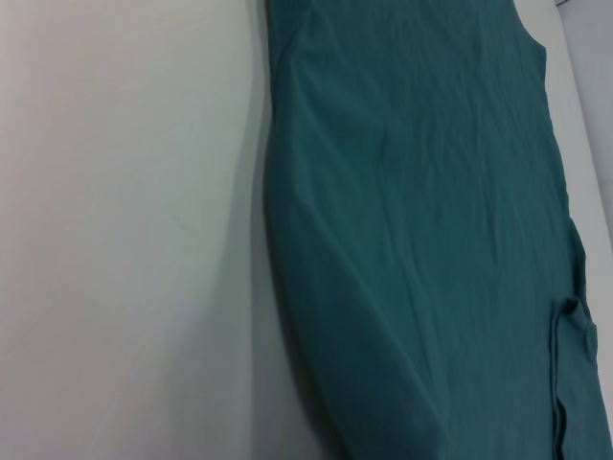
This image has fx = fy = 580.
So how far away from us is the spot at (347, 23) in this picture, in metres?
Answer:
0.324 metres.
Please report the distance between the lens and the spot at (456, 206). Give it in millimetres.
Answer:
386 millimetres.
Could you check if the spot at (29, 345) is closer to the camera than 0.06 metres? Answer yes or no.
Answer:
No.
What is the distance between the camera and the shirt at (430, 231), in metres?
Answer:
0.340 metres.
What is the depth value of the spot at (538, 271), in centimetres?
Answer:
49.8 centimetres.
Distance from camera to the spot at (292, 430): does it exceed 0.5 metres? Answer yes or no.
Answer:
No.
